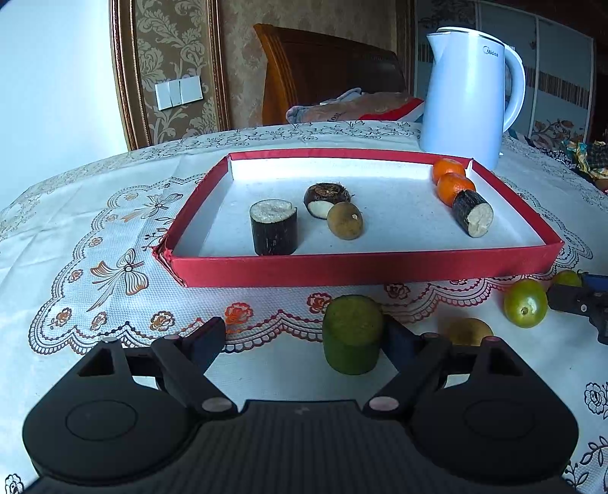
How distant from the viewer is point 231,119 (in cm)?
104.9

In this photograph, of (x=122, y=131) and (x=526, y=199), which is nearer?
(x=526, y=199)

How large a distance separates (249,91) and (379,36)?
1.631 m

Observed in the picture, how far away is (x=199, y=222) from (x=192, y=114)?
0.814 m

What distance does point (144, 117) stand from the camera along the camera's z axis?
0.704 meters

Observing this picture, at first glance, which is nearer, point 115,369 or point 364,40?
point 115,369

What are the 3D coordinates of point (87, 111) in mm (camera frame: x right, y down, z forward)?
(-620, -410, 576)

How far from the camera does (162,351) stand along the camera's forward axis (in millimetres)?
83

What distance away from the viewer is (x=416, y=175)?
0.324 meters

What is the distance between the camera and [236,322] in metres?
0.168

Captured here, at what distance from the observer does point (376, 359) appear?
0.441ft

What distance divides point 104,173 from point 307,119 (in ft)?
2.720

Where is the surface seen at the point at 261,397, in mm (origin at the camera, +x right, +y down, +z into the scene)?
(-20, 73, 130)

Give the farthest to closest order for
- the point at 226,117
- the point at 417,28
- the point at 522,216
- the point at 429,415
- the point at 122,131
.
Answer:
1. the point at 417,28
2. the point at 226,117
3. the point at 122,131
4. the point at 522,216
5. the point at 429,415

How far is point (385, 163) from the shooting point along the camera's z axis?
32.1 centimetres

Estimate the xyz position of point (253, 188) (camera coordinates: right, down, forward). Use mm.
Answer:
(-53, -72, 310)

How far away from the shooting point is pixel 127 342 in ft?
0.501

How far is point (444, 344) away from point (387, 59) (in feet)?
8.393

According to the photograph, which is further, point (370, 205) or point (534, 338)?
point (370, 205)

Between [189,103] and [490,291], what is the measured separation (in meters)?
0.983

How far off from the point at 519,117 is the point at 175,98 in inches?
139.36

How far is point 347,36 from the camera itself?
58.20 inches

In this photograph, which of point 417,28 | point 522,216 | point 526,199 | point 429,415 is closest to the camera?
point 429,415
